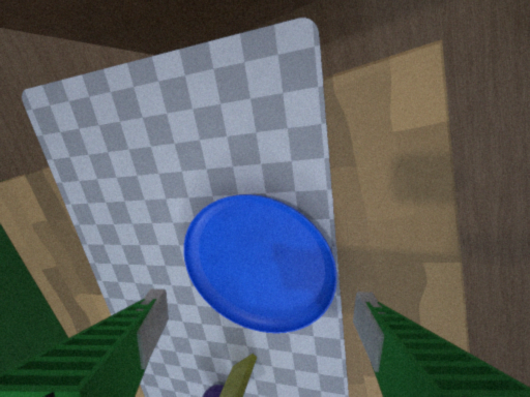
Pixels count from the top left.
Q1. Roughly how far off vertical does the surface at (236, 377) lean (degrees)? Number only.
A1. 0

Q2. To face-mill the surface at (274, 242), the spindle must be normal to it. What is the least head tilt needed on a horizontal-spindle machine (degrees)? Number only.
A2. 90

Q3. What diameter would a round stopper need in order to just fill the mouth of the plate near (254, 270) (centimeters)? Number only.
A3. 15.1

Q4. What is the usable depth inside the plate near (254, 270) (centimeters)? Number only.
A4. 1.1

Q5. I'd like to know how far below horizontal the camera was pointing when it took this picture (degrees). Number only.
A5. 63

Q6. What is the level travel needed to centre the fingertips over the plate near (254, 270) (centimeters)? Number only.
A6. 7.2

